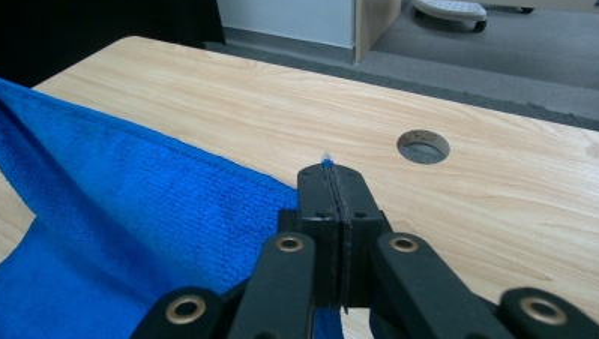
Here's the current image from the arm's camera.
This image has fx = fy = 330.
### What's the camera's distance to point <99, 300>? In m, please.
Maybe 0.241 metres.

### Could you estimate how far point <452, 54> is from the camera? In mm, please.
Looks like 1518 millimetres.

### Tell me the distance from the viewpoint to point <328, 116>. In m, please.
Its depth is about 0.369 metres.

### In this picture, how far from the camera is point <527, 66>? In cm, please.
It's 139.1 centimetres away.

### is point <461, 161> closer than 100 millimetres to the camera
no

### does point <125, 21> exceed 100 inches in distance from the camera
no

